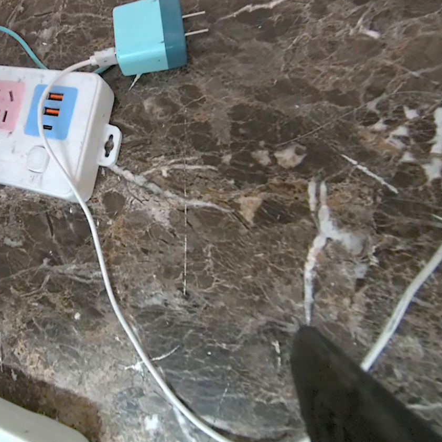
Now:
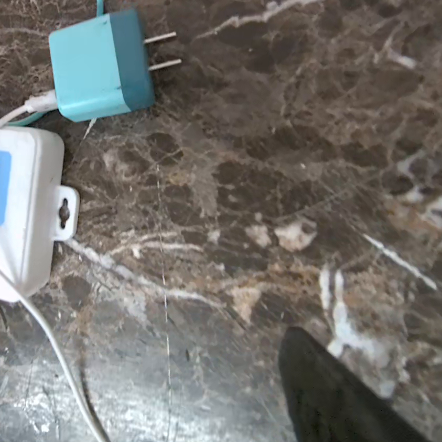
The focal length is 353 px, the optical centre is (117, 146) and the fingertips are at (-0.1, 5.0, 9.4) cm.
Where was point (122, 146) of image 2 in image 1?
[159, 95]
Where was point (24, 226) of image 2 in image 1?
[82, 140]
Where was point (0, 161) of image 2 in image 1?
[69, 94]
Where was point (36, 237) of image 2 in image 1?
[89, 150]
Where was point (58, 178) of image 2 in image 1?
[108, 117]
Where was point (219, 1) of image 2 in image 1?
out of view
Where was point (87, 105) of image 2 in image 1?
[138, 55]
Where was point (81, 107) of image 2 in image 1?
[133, 56]
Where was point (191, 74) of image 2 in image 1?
[215, 43]
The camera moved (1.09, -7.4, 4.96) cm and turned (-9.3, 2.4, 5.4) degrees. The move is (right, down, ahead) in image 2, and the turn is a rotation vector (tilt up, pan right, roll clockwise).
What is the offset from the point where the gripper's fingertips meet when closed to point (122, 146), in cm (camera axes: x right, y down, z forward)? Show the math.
In image 1: (159, 95)
Lens distortion: small
Corrected for the turn = (159, 95) rotated by (9.3, -2.4, -5.4) degrees = (137, 32)
Shift in y = 32 - 146 = -114 px
Pixels from centre = 32 - 146 = -114 px
Depth = (focal length × move down - pixels from centre × move ahead) / shift = (353 × (-7.4) - (-114) × 4.96) / (-114) = (-2612.2 - (-565.44)) / (-114) = -2046.76 / (-114) = 18.0 cm
Right of the camera = (x - centre x) × depth / focal length = (122 - 117) × 18.0 / 353 = 0.3 cm
Down from the camera = (y - centre y) × depth / focal length = (146 - 146) × 18.0 / 353 = 0.0 cm
From the fingertips = (right, down, depth) - fingertips = (0.3, 0.0, 18.0) - (-0.1, 5.0, 9.4) = (0.4, -5.0, 8.6) cm
Between the fingers? no
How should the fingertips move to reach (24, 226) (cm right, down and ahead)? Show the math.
In image 1: (82, 140)
Lens distortion: small
Corrected for the turn = (82, 140) rotated by (9.3, -2.4, -5.4) degrees = (63, 86)
Shift in y = 86 - 226 = -140 px
Pixels from centre = 86 - 146 = -60 px
Depth = (focal length × move down - pixels from centre × move ahead) / shift = (353 × (-7.4) - (-60) × 4.96) / (-140) = (-2612.2 - (-297.6)) / (-140) = -2314.6 / (-140) = 16.5 cm
Right of the camera ≈ -4.4 cm
Down from the camera ≈ 3.5 cm
From the fingertips = (right, down, depth) - fingertips = (-4.4, 3.5, 16.5) - (-0.1, 5.0, 9.4) = (-4.3, -1.5, 7.1) cm
Between the fingers? no
